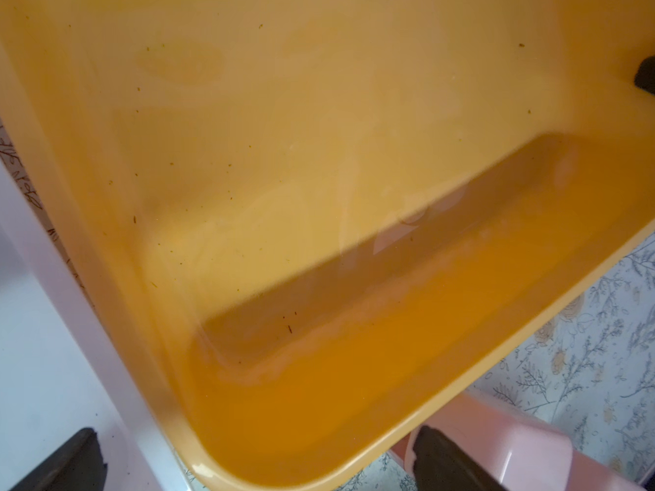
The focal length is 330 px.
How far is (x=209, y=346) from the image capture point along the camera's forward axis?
0.163 m

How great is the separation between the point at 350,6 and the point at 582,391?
1.202 ft

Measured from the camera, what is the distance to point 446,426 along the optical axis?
18.3 centimetres

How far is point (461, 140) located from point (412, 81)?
0.054 meters

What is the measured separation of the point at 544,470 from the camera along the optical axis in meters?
0.189

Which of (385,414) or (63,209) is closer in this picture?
(63,209)

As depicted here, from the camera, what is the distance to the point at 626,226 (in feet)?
0.843

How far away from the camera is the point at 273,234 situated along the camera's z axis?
0.178 metres

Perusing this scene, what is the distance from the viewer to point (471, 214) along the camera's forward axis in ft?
0.845

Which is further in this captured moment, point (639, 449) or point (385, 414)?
point (639, 449)

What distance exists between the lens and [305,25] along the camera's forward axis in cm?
18.0

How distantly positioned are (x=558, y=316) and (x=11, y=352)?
0.387 meters

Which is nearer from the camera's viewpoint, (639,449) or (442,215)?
(442,215)

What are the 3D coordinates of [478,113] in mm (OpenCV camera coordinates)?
(99, -85, 253)

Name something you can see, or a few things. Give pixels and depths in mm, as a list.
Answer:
- pink sharpener (518, 462): 179 mm

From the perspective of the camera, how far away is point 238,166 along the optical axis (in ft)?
0.541

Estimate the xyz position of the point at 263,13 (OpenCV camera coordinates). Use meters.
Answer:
(-0.034, -0.111, 0.167)

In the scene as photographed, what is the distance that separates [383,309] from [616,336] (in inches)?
11.07
